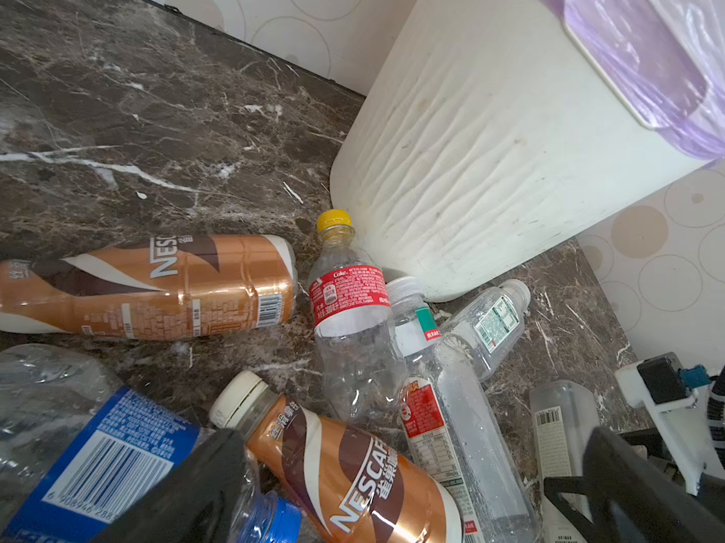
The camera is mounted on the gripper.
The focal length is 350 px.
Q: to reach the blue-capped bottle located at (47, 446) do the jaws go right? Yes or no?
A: No.
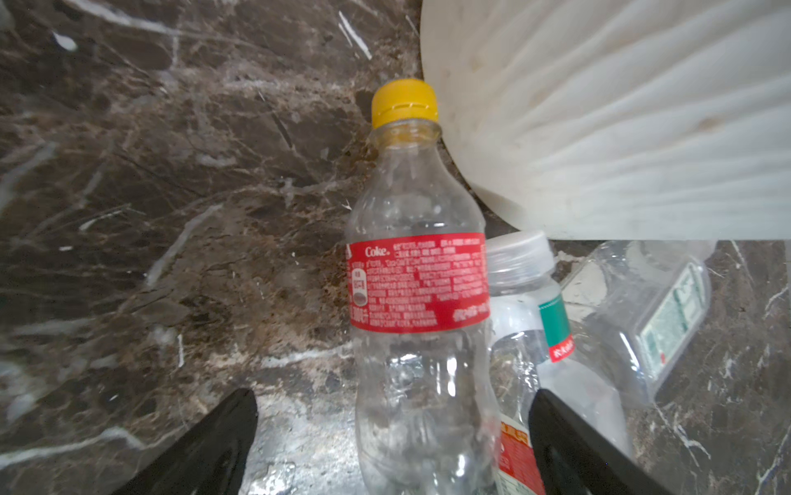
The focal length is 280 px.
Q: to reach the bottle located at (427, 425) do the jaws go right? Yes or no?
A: Yes.
